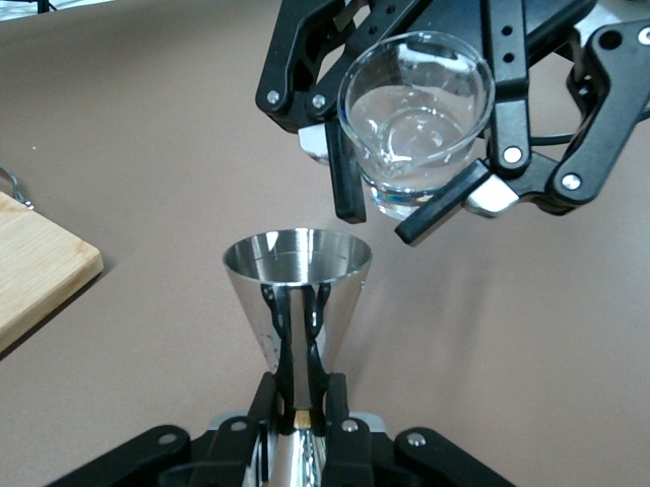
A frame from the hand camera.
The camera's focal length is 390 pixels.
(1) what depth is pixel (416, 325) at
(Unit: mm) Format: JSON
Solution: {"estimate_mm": 300}
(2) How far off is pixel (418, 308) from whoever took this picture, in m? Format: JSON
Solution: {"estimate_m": 0.310}
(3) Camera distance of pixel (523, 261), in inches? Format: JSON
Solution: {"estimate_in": 15.2}
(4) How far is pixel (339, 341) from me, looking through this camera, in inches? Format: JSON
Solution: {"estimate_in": 5.0}
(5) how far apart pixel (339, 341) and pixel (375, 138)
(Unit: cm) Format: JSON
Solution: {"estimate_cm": 7.6}
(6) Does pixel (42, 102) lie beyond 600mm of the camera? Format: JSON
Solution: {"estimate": false}
